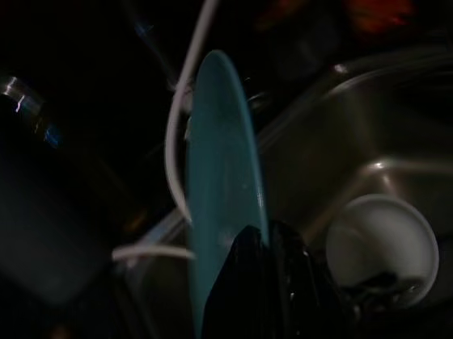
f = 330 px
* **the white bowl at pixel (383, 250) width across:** 14.7 cm
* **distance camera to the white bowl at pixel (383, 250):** 45.7 cm
